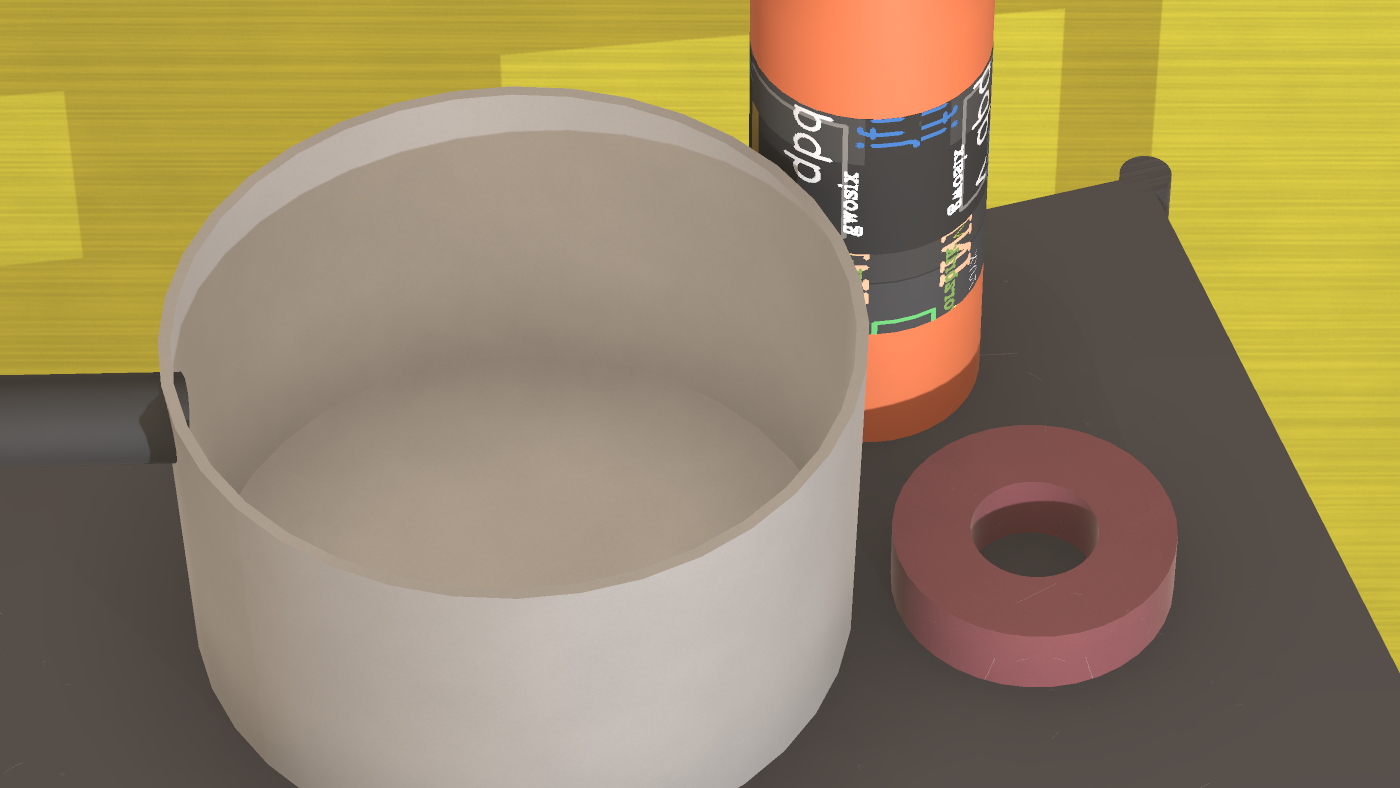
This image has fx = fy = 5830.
Of the spot at pixel (893, 635) and the spot at pixel (27, 21), is the latter farther from the camera?
a: Yes
b: No
Answer:
a
Depth reading at the pot @ (503, 437)?
a: 0.8 meters
b: 2.8 meters
c: 0.4 meters
d: 1.5 meters
Answer:
d
How far into the scene is the spot at pixel (553, 526), counting from the camera?
a: 1.5 meters
b: 0.7 meters
c: 1.0 meters
Answer:
a
distance the spot at pixel (27, 21) and the pot @ (503, 437)
a: 1.0 meters
b: 0.7 meters
c: 0.4 meters
d: 1.5 meters
Answer:
c
how far away is the spot at pixel (1357, 507) from the spot at pixel (523, 516)
a: 0.4 meters
b: 0.2 meters
c: 0.6 meters
d: 1.1 meters
Answer:
c
Let me know the depth of the spot at pixel (523, 516).
a: 3.0 meters
b: 1.5 meters
Answer:
b
1 meter: is the spot at pixel (1357, 507) farther than that from the camera?
a: Yes
b: No
Answer:
a
distance from camera to the spot at pixel (1315, 489)?
a: 1.1 meters
b: 2.1 meters
Answer:
b
